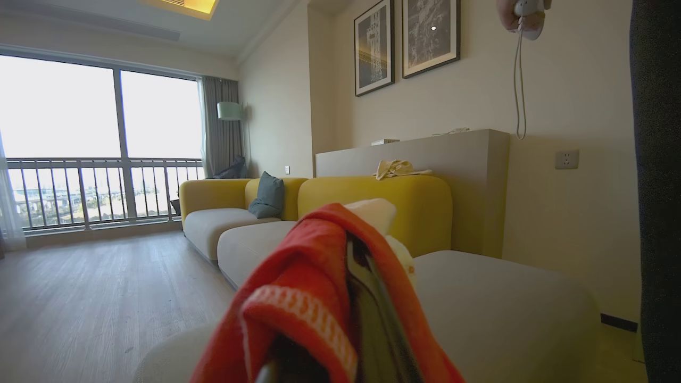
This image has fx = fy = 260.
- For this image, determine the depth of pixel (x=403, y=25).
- 180.9cm
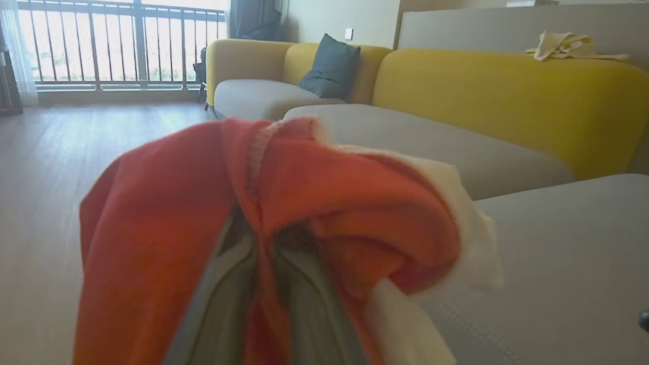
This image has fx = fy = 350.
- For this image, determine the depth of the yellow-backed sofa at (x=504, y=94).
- 140.9cm
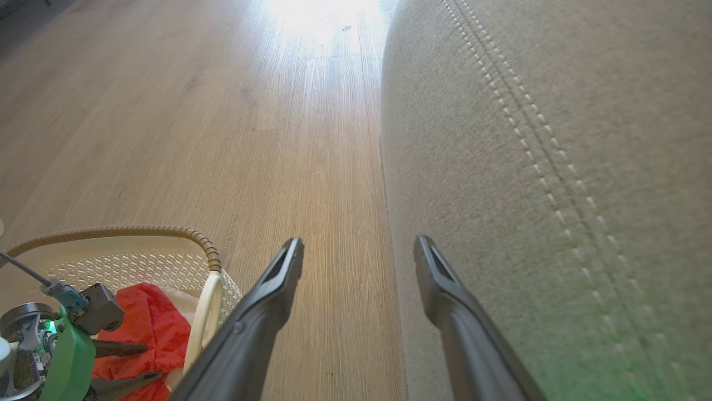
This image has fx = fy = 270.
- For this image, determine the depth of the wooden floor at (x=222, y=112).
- 66.3cm
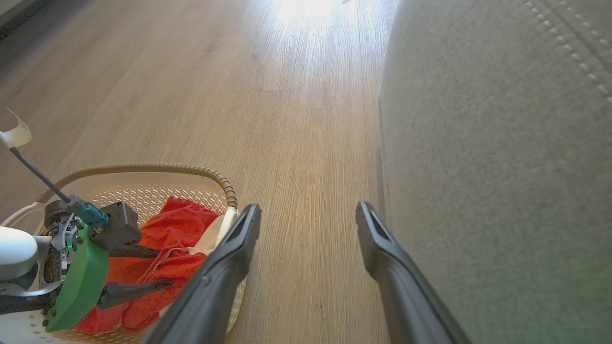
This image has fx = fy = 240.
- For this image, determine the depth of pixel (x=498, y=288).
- 9.9cm
